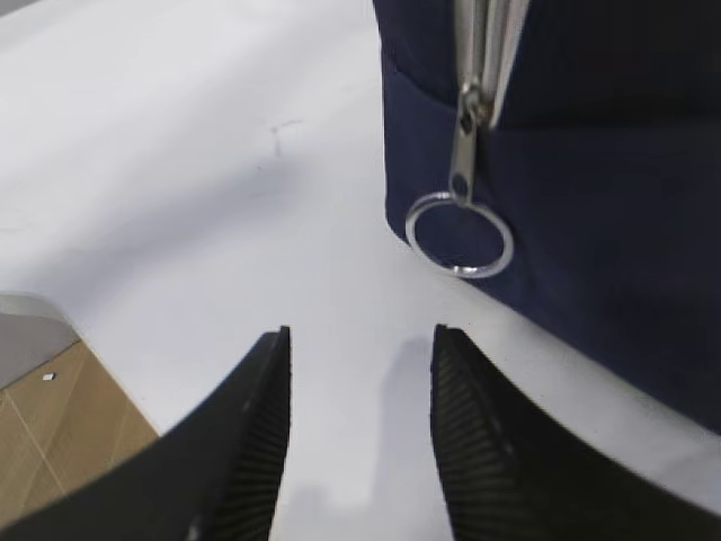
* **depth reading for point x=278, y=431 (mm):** 105
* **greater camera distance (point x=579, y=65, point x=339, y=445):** point x=339, y=445
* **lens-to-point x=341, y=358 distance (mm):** 204
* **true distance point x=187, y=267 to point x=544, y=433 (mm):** 203
